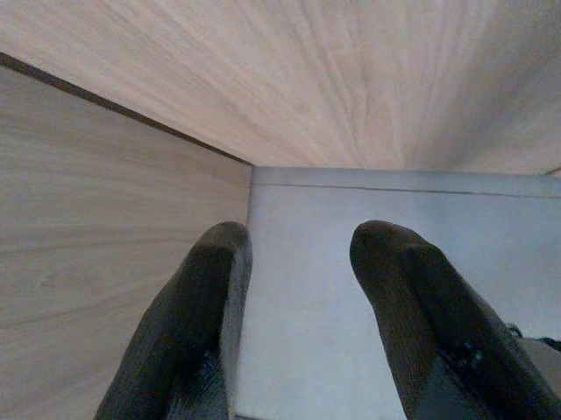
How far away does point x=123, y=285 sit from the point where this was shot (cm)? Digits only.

39.7

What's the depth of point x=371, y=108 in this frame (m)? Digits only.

0.319

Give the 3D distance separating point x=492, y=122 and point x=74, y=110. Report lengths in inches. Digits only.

15.2

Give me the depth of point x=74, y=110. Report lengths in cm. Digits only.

32.5

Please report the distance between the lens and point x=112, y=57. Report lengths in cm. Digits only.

23.9

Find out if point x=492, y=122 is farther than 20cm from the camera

yes

